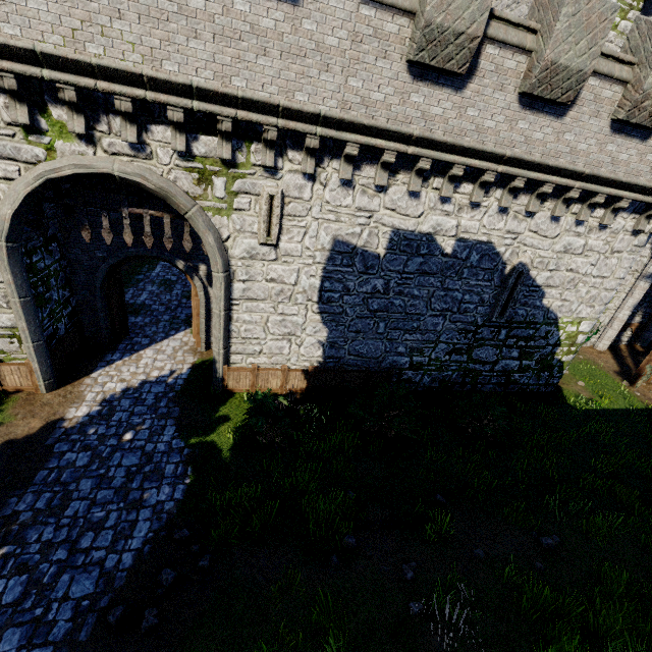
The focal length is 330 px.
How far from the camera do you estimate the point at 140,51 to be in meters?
6.29

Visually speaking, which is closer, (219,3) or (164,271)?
(219,3)

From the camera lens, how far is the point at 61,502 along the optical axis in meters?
7.20

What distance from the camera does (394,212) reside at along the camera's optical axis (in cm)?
933

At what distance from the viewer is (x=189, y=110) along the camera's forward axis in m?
7.03

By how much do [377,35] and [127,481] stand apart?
11.5m

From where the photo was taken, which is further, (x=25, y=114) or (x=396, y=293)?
(x=396, y=293)

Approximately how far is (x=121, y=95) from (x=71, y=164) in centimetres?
191

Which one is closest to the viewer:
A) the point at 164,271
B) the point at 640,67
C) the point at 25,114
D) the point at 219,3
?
the point at 219,3

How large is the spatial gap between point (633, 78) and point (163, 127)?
11.5 metres

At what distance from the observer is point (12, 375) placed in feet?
30.8

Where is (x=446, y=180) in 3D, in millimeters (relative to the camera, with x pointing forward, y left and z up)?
(9031, -3344, 4022)

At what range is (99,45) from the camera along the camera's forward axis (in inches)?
242

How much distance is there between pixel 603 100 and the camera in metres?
8.41

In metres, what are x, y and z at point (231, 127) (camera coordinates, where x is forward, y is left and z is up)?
(7.31, 2.11, 4.44)

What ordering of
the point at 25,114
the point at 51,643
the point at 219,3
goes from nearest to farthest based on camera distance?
1. the point at 51,643
2. the point at 219,3
3. the point at 25,114

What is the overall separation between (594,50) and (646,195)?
5.34 metres

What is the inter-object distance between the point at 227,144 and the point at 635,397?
66.5ft

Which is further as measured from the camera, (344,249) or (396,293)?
(396,293)

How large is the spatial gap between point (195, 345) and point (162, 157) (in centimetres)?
745

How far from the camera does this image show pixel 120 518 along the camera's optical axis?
7133 mm

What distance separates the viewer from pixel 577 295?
40.1ft

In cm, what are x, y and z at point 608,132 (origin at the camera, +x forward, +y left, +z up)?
(886, -768, 525)
